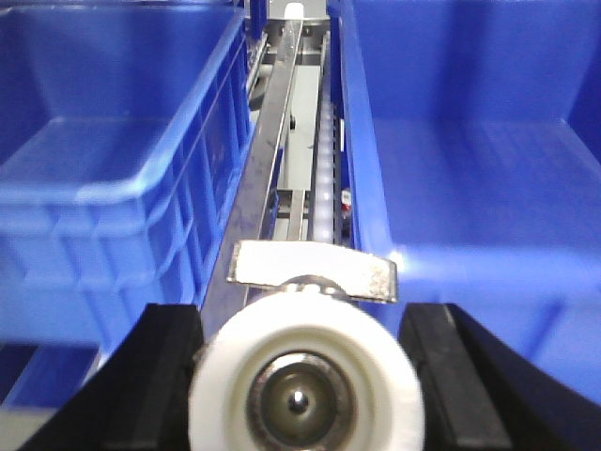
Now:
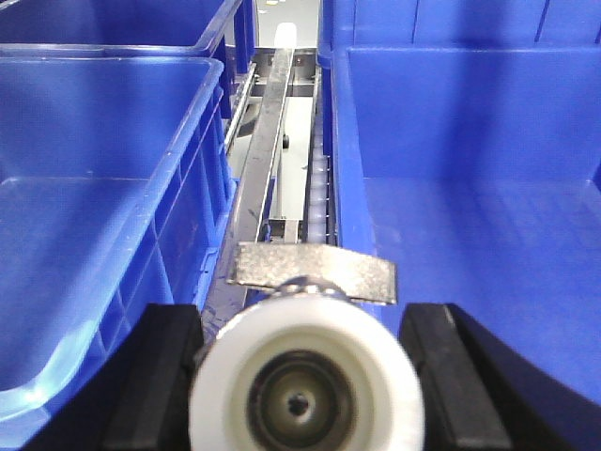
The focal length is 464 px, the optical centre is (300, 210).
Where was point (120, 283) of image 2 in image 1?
[181, 143]
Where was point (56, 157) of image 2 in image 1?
[97, 98]
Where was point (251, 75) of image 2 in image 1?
[263, 43]
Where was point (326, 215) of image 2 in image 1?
[333, 147]
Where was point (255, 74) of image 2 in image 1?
[267, 43]
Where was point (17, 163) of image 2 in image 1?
[62, 103]
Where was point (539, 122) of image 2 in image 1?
[519, 64]
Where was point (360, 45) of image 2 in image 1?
out of view
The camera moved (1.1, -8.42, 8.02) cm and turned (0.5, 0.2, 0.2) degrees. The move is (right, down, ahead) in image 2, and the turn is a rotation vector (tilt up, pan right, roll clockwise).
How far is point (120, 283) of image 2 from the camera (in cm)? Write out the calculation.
Same point in image 1: (181, 143)
Lens distortion: small
Corrected for the turn = (181, 143) rotated by (-0.5, -0.2, -0.2) degrees = (179, 147)
Disparity in y = 147 - 283 = -136 px
Pixels from centre = 147 - 210 = -63 px
Depth = (focal length * move down - pixels from centre * move ahead) / disparity = (464 * (-8.42) - (-63) * 8.02) / (-136) = (-3906.88 - (-505.26)) / (-136) = -3401.62 / (-136) = 25.0 cm
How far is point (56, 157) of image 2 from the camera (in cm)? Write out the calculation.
Same point in image 1: (97, 98)
Lens distortion: small
Corrected for the turn = (97, 98) rotated by (-0.5, -0.2, -0.2) degrees = (95, 103)
Disparity in y = 103 - 157 = -54 px
Pixels from centre = 103 - 210 = -107 px
Depth = (focal length * move down - pixels from centre * move ahead) / disparity = (464 * (-8.42) - (-107) * 8.02) / (-54) = (-3906.88 - (-858.14)) / (-54) = -3048.74 / (-54) = 56.5 cm
